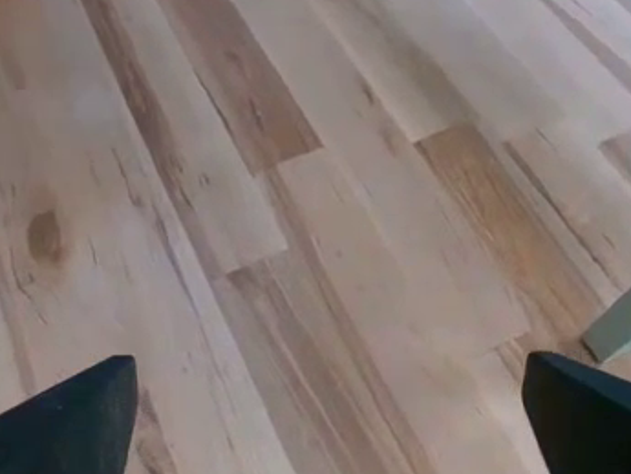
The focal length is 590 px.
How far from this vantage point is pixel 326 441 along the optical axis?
0.248m

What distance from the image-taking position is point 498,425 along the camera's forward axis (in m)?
0.255

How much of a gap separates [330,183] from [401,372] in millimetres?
107

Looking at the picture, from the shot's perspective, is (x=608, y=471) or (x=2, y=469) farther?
(x=608, y=471)

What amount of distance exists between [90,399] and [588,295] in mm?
262

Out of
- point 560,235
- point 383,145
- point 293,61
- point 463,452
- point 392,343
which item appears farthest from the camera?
point 293,61

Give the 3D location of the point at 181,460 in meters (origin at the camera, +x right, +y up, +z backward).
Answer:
(-0.056, -0.094, -0.241)

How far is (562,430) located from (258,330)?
190 mm

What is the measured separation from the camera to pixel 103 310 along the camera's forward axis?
27.4 centimetres

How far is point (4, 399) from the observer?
250 mm

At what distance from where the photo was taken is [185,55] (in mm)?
362

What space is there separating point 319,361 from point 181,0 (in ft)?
0.843

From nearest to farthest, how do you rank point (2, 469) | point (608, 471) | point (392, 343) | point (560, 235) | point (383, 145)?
point (2, 469)
point (608, 471)
point (392, 343)
point (560, 235)
point (383, 145)

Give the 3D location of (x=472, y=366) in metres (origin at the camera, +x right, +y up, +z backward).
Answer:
(0.071, -0.059, -0.268)

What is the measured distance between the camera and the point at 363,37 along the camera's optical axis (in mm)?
373

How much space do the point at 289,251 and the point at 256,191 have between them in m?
0.040

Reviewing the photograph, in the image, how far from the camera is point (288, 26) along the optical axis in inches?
14.86

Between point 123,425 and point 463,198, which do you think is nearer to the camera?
point 123,425

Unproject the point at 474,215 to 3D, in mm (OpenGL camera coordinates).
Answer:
(81, 11, -309)

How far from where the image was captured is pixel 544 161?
32.8 cm

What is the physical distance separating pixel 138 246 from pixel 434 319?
0.490ft

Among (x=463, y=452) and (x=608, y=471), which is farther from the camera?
(x=463, y=452)

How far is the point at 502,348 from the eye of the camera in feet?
0.895
